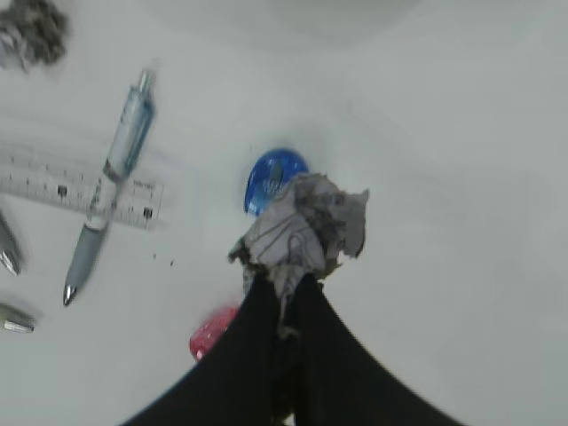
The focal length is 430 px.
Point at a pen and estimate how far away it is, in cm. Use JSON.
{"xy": [137, 114], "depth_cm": 24.5}
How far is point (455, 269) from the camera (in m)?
0.271
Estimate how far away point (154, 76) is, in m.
0.248
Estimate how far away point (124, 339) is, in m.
0.289
